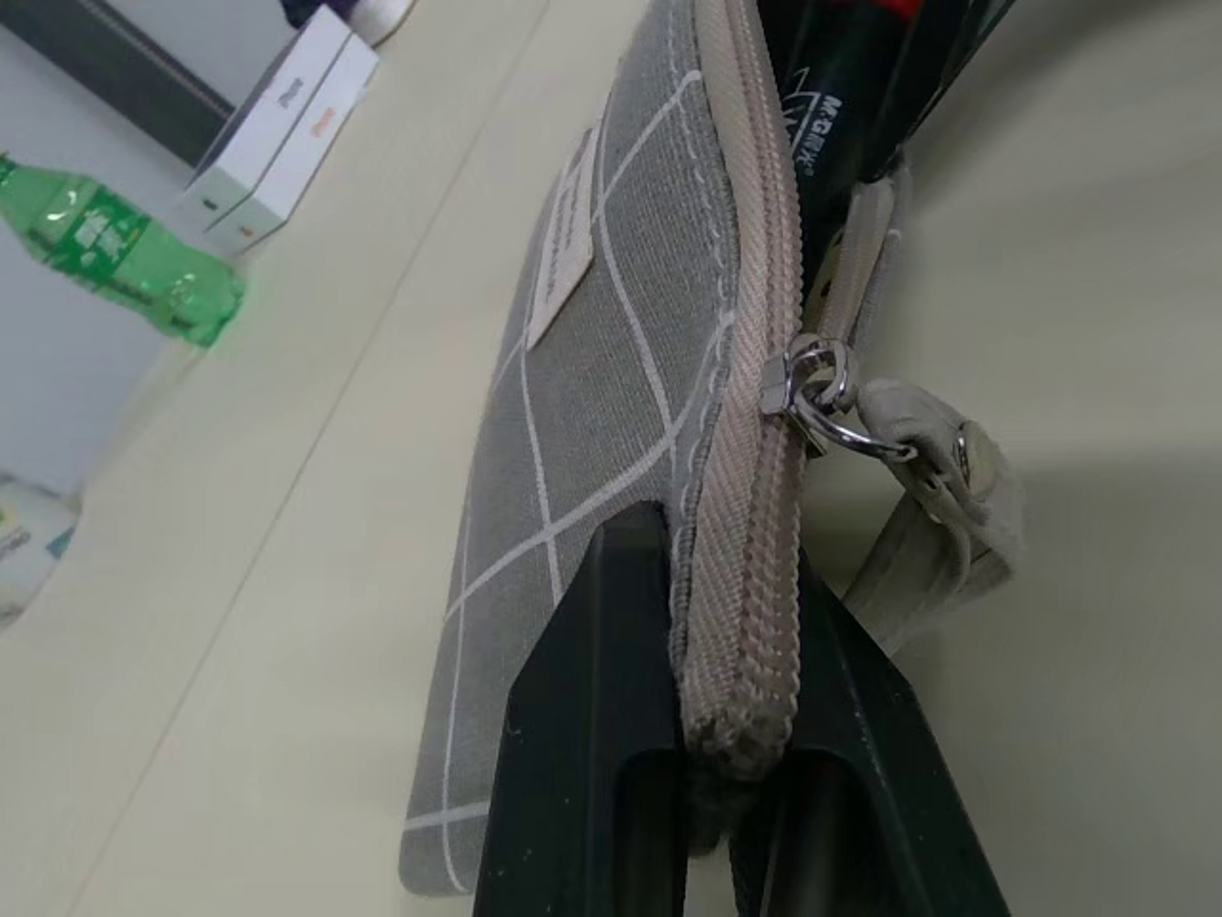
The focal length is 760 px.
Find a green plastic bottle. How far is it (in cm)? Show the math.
Pixel: (69, 220)
Endpoints: (85, 288), (133, 207)
Span in pixels = √((133 − 85)² + (288 − 207)²) = 94 px
Physical span ≈ 5.6 cm
Distance = focal length × physical span / span in pixels = 760 × 5.6 / 94 = 45.3 cm
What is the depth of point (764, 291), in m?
0.080
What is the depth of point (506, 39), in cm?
40.3
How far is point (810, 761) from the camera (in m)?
0.058
